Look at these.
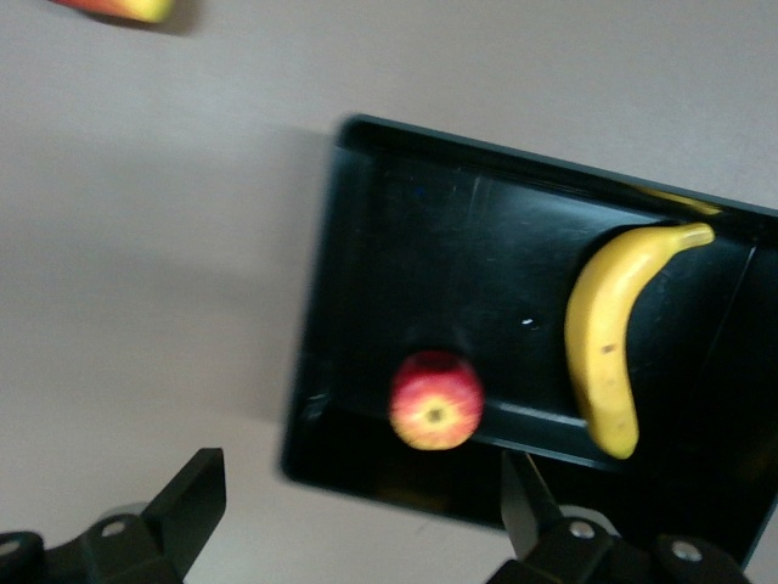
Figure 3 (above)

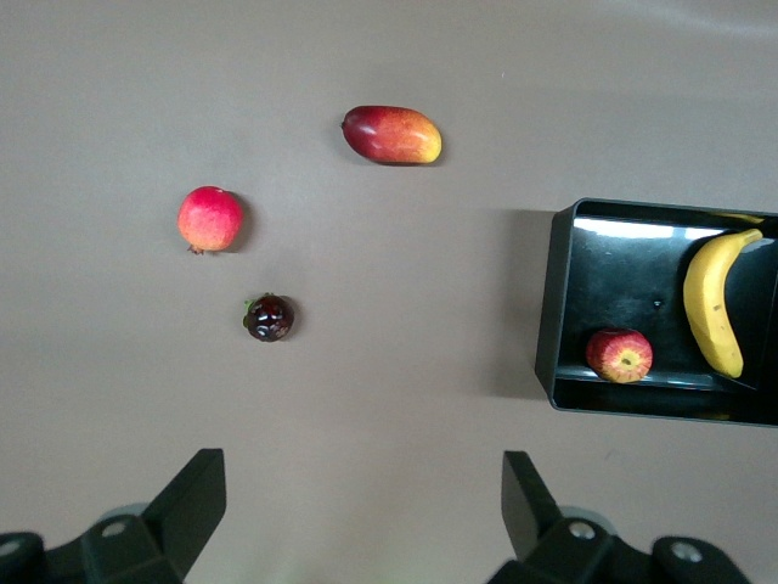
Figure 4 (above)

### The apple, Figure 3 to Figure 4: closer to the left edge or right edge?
Right edge.

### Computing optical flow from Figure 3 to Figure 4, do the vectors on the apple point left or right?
Right.

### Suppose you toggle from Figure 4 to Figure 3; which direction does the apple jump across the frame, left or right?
Left.

